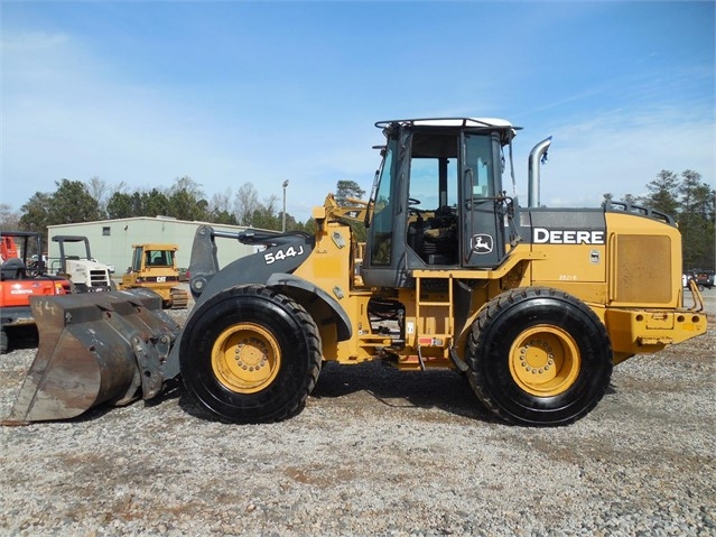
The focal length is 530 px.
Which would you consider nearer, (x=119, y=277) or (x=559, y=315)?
(x=559, y=315)

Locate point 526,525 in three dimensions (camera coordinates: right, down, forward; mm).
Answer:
(1017, 1553, 3189)

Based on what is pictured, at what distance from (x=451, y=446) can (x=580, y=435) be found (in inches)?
49.1

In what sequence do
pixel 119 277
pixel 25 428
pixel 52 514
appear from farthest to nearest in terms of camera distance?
pixel 119 277 → pixel 25 428 → pixel 52 514

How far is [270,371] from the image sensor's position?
5.04m

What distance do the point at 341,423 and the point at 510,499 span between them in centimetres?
184

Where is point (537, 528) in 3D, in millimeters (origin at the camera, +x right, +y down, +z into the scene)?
(1074, 1558, 3158)

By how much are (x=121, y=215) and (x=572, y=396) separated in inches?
2151

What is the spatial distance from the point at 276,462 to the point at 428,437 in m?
1.34

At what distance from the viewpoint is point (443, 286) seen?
541cm

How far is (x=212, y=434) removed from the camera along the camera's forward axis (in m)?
4.61

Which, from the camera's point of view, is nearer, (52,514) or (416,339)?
(52,514)

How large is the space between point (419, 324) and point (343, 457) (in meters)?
1.64

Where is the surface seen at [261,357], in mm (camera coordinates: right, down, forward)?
(-931, 855, 5090)

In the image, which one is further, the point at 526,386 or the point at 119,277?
the point at 119,277

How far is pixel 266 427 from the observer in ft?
15.7

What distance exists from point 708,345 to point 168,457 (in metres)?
9.50

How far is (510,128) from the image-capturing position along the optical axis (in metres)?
5.34

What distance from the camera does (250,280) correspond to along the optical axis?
216 inches

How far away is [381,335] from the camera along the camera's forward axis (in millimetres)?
5531

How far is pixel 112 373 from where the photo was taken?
192 inches

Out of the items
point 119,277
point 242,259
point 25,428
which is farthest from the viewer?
point 119,277

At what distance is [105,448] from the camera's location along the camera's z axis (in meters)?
4.25
